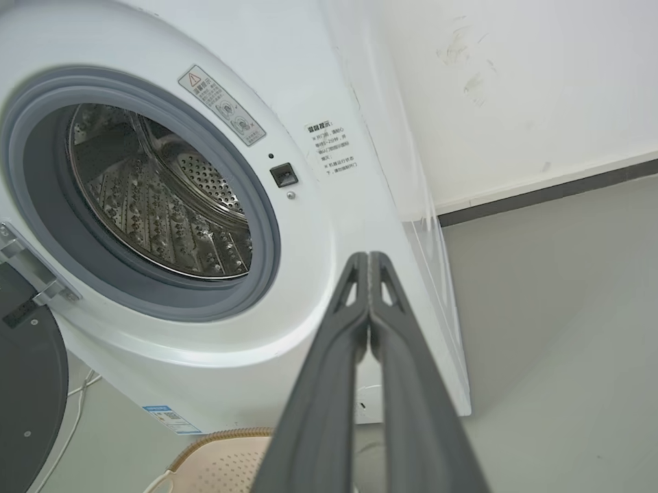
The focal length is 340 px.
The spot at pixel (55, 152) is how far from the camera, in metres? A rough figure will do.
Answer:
I'd estimate 0.45 metres.
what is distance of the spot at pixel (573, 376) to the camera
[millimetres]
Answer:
The camera is 502 millimetres from the spot at pixel (573, 376).
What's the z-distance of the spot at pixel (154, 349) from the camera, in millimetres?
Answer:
About 567 millimetres.
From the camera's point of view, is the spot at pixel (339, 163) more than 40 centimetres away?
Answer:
no
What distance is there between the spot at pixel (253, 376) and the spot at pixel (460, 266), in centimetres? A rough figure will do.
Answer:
Roughly 56 centimetres.
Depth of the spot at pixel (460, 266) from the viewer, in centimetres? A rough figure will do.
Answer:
I'd say 83 centimetres.
